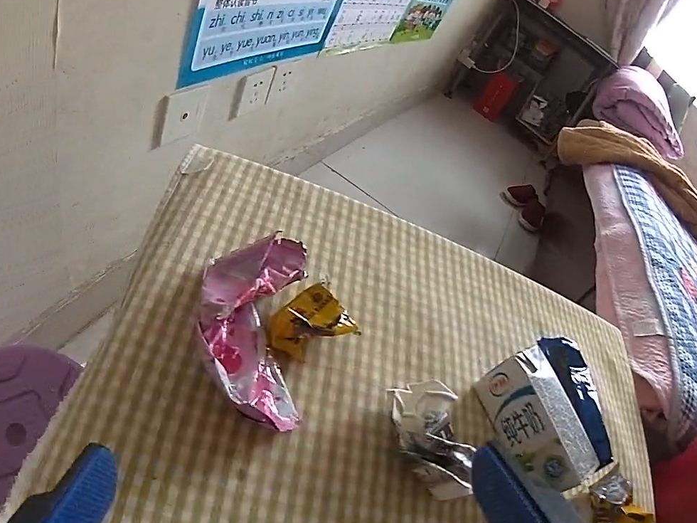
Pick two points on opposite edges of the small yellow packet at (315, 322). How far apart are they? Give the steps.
Actual size ≈ 5.1 cm
Edge pixels: (279, 351), (340, 304)
Apparent size = √((340 - 279)² + (351 - 304)²) = 77 px
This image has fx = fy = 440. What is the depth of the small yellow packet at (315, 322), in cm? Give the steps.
Depth = focal length × actual size / apparent size = 440 × 5.1 / 77 = 29.1 cm
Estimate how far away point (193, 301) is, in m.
0.290
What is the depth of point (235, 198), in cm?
35.7
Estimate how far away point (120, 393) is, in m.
0.239
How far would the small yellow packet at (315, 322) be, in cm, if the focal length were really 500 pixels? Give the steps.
Depth = focal length × actual size / apparent size = 500 × 5.1 / 77 = 33.1 cm
